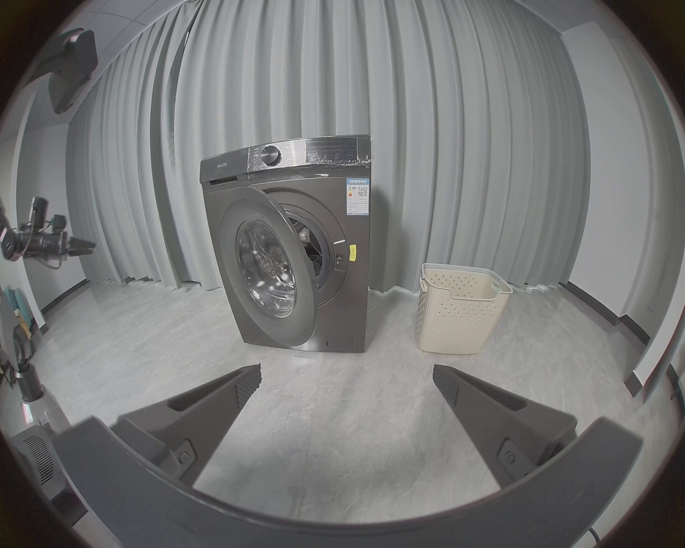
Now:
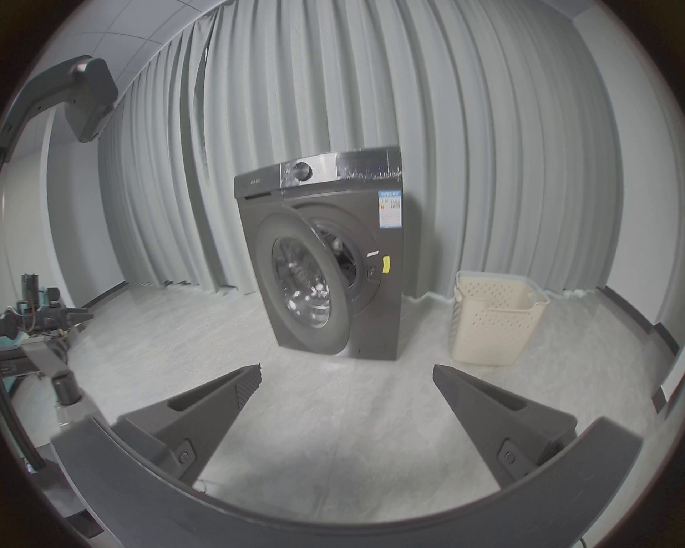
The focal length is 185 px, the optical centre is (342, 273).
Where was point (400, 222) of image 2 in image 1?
[367, 211]
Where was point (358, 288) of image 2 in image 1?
[324, 278]
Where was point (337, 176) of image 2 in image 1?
[306, 161]
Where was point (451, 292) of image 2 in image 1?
[417, 284]
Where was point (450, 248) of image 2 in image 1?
[416, 243]
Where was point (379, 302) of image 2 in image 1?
[346, 292]
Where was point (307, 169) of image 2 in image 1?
[276, 153]
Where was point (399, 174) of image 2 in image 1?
[368, 162]
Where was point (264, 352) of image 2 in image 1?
[229, 349]
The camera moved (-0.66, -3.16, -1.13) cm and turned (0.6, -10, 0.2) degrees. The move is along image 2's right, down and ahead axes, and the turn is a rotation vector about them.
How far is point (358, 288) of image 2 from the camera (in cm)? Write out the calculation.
Same point in image 1: (324, 278)
Lens distortion: small
With the camera's turn undone = (324, 278) rotated by (-0.6, 10, -0.2) degrees = (356, 280)
Shift in y = 280 - 288 = -8 px, too small to triangulate
Depth by eye ~ 66.9 cm
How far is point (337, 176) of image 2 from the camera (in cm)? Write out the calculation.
Same point in image 1: (306, 161)
Lens distortion: too large to triangulate
Depth by eye ~ 51.4 cm
